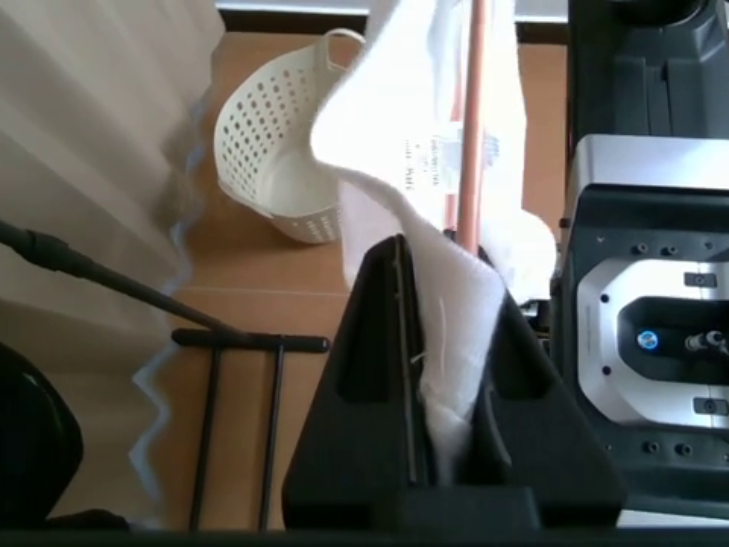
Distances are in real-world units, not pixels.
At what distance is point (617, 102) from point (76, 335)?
942mm

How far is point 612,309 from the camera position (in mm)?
418

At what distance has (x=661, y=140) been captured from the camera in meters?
0.428

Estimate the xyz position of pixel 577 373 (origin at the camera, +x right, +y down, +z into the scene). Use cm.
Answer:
(18.4, 8.6, 41.6)

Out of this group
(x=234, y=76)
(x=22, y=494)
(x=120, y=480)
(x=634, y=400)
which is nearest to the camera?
(x=634, y=400)

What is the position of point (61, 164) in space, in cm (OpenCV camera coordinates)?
(-50.0, -18.0, 83.3)

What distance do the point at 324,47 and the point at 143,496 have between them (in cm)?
111.3

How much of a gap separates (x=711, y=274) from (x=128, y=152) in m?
1.034

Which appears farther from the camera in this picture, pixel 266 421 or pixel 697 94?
pixel 266 421

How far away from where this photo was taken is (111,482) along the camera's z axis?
41.34 inches

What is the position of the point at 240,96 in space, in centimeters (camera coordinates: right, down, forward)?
(-27.2, -39.2, 110.1)

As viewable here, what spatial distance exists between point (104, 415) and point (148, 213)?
1.467 ft

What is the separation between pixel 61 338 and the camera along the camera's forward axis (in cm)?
88.8

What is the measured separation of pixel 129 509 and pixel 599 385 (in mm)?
1099

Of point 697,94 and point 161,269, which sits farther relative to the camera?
point 161,269

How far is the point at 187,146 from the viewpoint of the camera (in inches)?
51.69

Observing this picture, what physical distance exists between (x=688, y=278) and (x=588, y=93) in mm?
192

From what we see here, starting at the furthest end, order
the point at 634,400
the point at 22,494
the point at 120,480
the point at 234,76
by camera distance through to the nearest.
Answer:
the point at 234,76, the point at 120,480, the point at 22,494, the point at 634,400

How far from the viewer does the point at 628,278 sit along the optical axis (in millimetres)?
423

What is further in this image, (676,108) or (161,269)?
(161,269)

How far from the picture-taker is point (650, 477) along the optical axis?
38.9 centimetres

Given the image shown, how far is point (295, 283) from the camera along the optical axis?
1.312 metres

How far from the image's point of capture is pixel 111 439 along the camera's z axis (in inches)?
41.73
